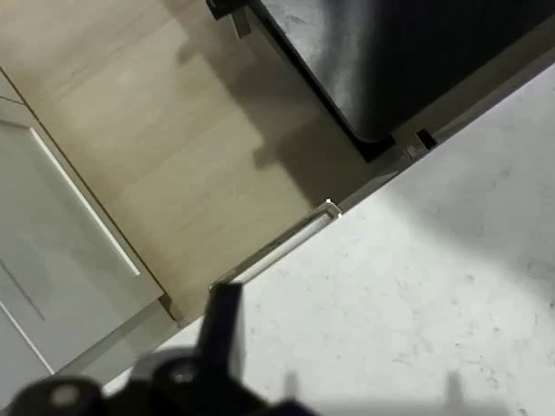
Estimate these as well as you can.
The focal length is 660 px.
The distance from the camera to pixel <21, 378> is 65.1 centimetres.
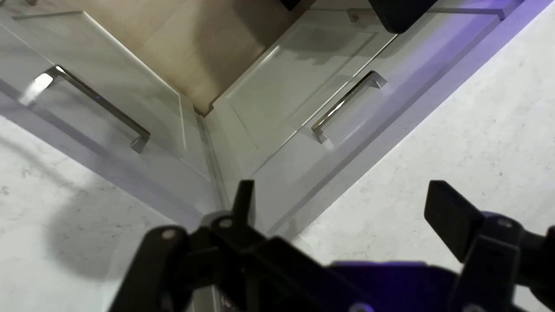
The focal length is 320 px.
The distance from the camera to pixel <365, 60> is 61.4 centimetres.
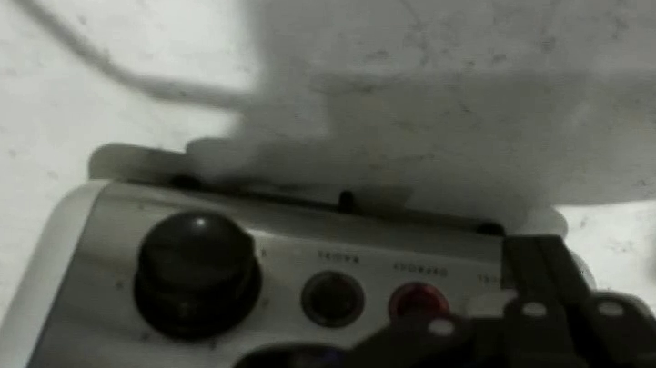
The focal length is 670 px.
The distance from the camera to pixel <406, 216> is 22.9 centimetres.
